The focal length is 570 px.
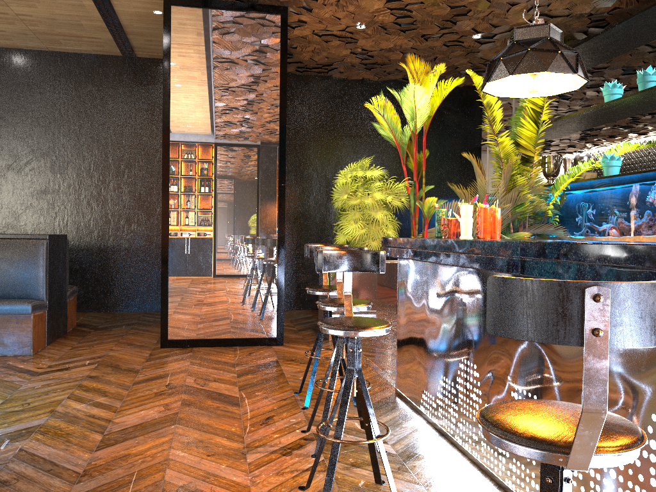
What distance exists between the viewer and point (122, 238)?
8299 millimetres

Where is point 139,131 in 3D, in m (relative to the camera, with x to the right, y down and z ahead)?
(-2.76, -1.68, 8.31)

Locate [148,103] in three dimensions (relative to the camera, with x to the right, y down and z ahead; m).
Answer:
(-2.63, -2.09, 8.32)

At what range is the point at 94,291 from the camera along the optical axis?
8.24m

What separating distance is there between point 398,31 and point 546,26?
152 inches

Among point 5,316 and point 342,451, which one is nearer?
point 342,451

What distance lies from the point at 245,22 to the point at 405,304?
356 cm

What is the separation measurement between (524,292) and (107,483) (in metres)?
2.40

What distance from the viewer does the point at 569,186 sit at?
6574mm

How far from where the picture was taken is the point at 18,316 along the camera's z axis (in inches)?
209

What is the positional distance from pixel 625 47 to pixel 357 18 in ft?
10.4

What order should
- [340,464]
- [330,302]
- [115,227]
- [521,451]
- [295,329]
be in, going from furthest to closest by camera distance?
1. [115,227]
2. [295,329]
3. [330,302]
4. [340,464]
5. [521,451]

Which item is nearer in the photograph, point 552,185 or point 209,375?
point 209,375

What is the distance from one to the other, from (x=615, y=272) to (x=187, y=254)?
184 inches

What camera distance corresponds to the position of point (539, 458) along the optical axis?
1.05 meters

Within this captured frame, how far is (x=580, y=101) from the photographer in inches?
400

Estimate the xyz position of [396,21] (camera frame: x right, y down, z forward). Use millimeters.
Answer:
(781, -2571, 6506)

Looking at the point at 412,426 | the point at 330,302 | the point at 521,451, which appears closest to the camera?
the point at 521,451

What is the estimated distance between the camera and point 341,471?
2.83 m

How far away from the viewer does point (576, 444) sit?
982 millimetres

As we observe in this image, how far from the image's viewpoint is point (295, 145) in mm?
8748

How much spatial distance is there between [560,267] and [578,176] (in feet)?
18.0

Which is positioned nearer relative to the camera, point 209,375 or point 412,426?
point 412,426
